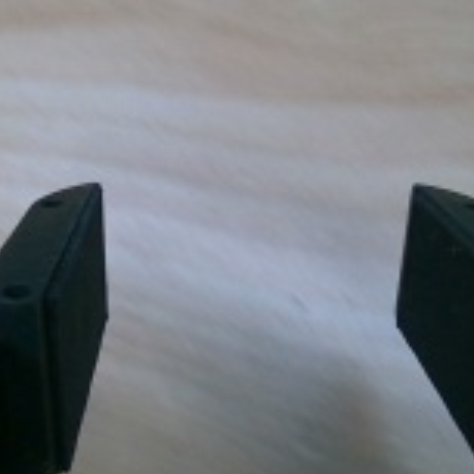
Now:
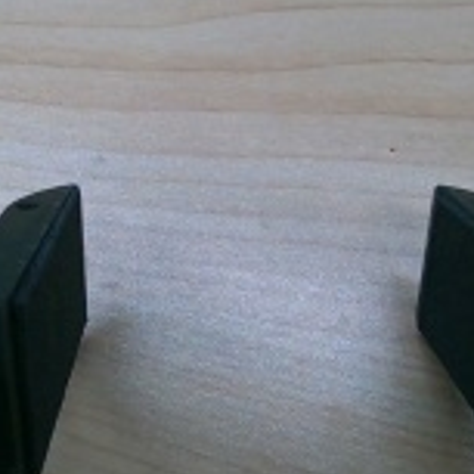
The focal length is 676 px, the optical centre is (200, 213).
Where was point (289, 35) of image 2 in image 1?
out of view
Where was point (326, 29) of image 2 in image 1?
out of view
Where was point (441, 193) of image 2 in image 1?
on the gripper
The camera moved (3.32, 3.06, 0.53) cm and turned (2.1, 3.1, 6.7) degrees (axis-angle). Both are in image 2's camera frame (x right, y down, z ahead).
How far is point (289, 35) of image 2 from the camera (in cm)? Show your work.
Same point in image 1: out of view, so can't triangulate
Depth by eye ~ 14.0 cm
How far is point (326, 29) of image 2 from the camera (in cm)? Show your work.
Same point in image 1: out of view, so can't triangulate
Depth by eye ~ 14.0 cm
